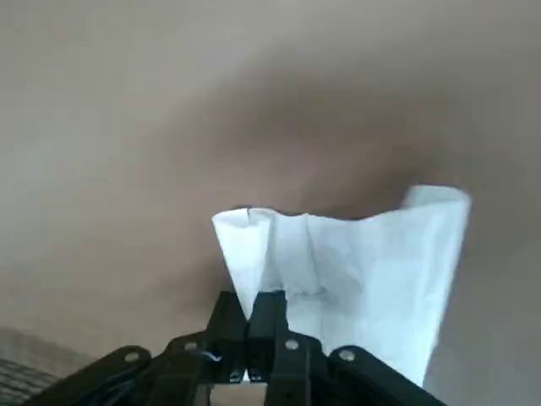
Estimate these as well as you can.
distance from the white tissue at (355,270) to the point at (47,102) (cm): 16
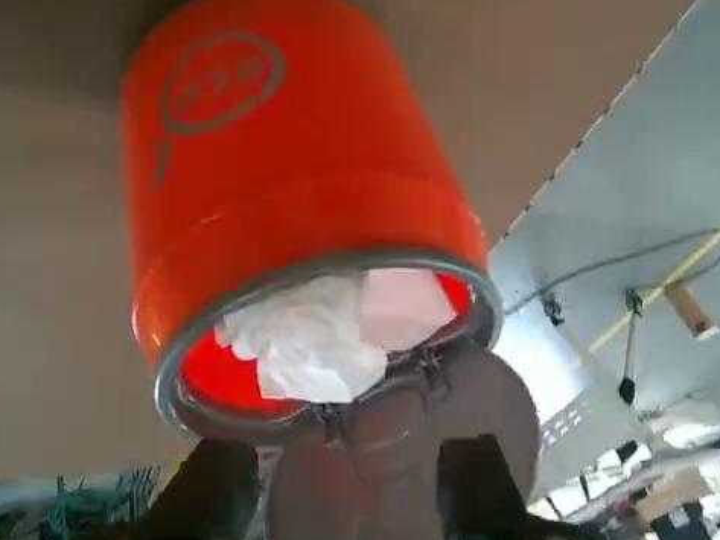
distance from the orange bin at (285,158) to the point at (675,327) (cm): 302
